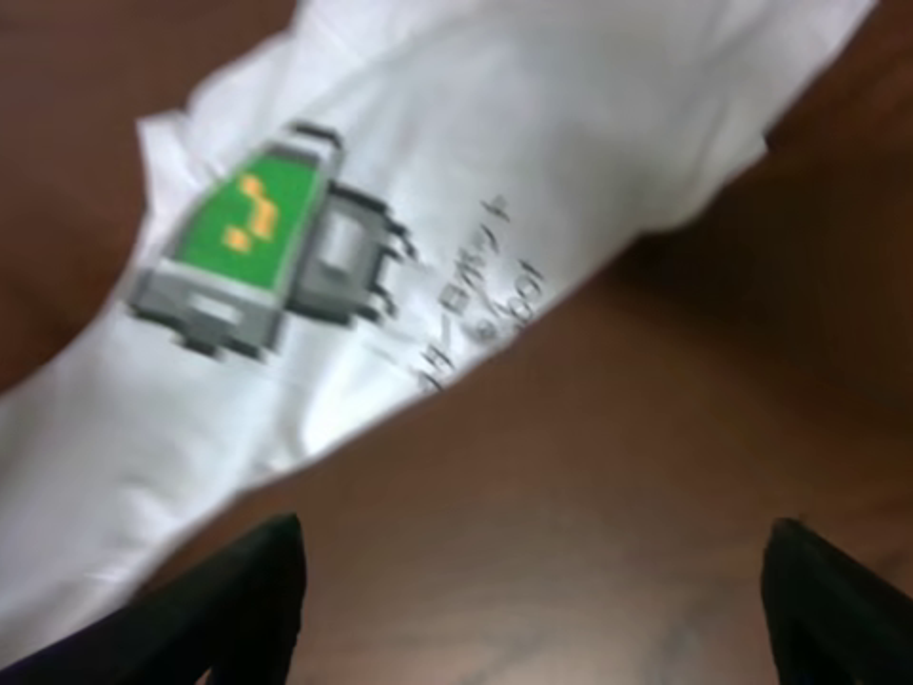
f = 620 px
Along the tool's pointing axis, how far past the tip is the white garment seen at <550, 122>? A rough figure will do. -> It's 0.26 metres.
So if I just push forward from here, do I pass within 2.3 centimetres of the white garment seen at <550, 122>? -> No.
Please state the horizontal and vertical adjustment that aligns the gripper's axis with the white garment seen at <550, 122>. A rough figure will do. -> It's 0.01 metres right and 0.04 metres up.
